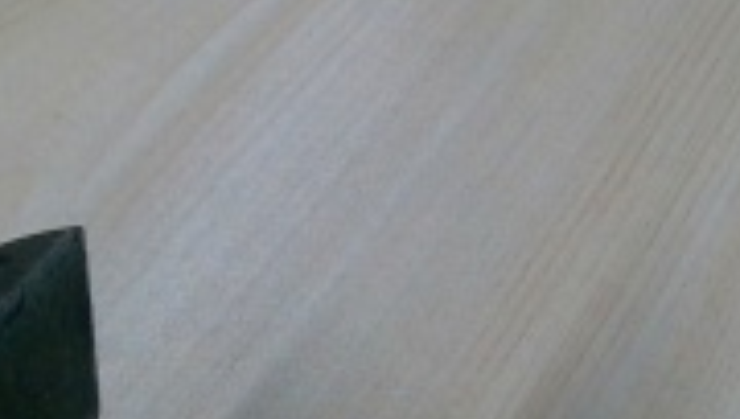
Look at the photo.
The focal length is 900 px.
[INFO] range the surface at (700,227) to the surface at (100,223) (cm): 9.8
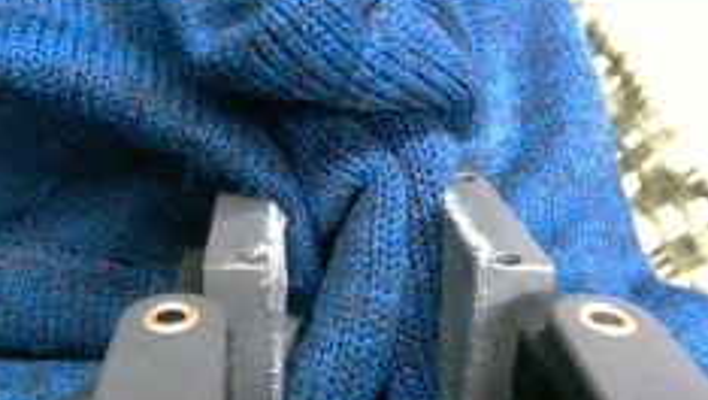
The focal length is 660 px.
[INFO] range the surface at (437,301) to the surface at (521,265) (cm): 1.7
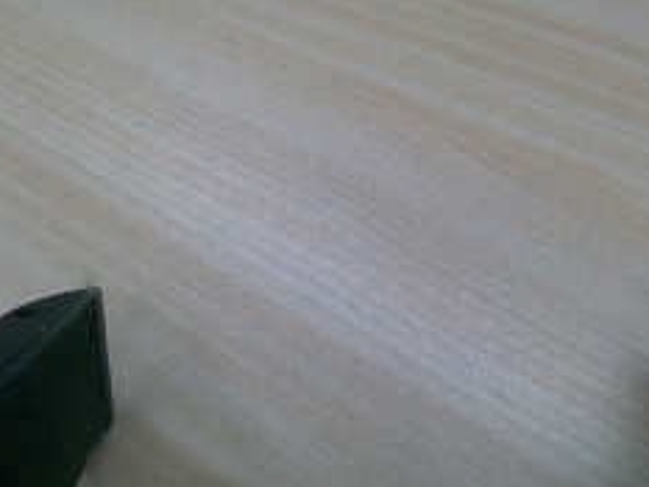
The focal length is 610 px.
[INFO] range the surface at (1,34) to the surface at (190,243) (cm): 7.4
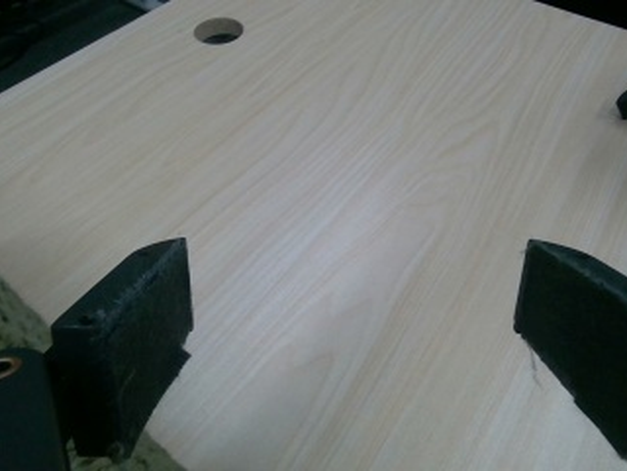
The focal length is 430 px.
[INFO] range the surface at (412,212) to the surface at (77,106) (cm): 29.7
